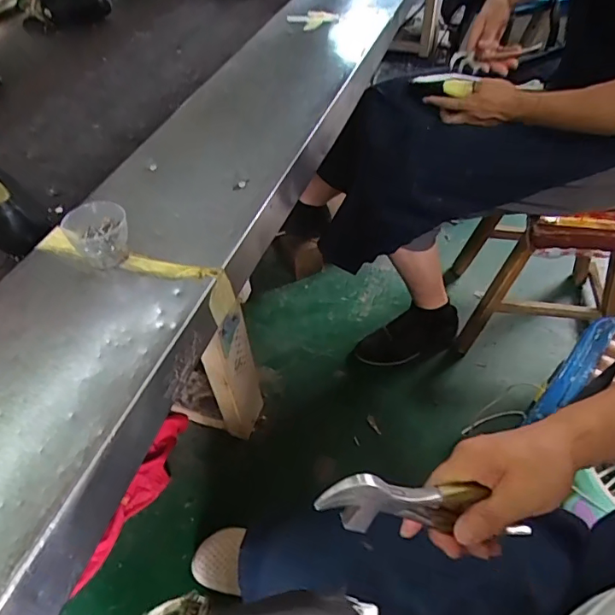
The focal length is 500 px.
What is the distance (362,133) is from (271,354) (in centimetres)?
62.6

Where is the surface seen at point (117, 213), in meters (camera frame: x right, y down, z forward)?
(-0.206, -0.102, 0.541)

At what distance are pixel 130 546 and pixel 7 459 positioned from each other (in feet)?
2.34

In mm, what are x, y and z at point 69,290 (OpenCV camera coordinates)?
(-249, -17, 521)

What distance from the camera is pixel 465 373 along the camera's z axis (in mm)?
1245

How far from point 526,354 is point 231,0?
1113 millimetres

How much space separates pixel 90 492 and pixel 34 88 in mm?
835

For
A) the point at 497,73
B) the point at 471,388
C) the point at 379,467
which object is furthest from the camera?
the point at 471,388

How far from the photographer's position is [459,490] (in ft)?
1.25

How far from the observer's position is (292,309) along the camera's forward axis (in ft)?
4.62

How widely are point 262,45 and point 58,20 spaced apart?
0.57 metres

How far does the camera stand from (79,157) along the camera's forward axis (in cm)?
76.4

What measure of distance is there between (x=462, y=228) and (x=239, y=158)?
100.7cm

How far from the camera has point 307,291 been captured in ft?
4.69

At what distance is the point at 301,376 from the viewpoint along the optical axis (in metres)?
1.28

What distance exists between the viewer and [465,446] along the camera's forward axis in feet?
1.29

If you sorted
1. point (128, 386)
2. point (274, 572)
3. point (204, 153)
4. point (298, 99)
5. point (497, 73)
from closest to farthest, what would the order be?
point (128, 386), point (274, 572), point (204, 153), point (298, 99), point (497, 73)

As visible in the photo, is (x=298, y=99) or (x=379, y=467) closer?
(x=298, y=99)

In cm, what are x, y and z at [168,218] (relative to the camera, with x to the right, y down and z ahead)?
(-16.3, -10.5, 58.6)

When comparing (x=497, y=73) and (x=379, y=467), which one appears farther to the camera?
(x=379, y=467)

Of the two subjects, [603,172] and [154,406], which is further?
[603,172]

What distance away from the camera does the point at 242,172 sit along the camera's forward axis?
646 millimetres

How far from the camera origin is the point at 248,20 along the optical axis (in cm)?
106.1
